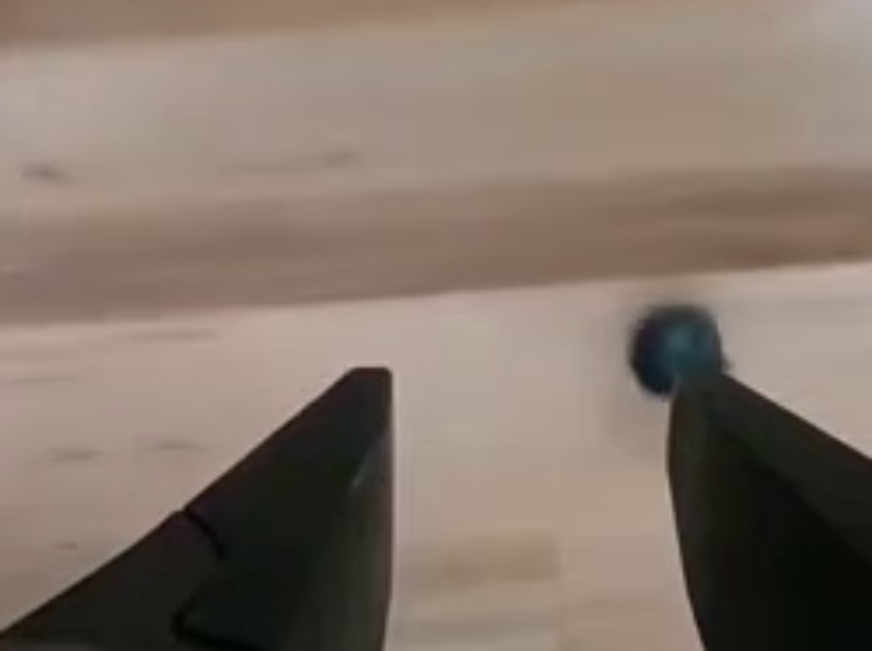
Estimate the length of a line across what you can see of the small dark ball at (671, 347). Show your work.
Actual span ≈ 1.4 cm
Endpoints: (633, 366), (715, 327)
Span in pixels = √((715 - 633)² + (366 - 327)²) = 91 px
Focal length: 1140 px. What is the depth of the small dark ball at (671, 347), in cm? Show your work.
Depth = focal length · actual span / span in pixels = 1140 · 1.4 / 91 = 17.5 cm
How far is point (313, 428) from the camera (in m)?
0.090
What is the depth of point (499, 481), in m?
0.192
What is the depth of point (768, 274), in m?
0.177
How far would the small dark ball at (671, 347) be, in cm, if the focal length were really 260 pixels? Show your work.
Depth = focal length · actual span / span in pixels = 260 · 1.4 / 91 = 4.0 cm
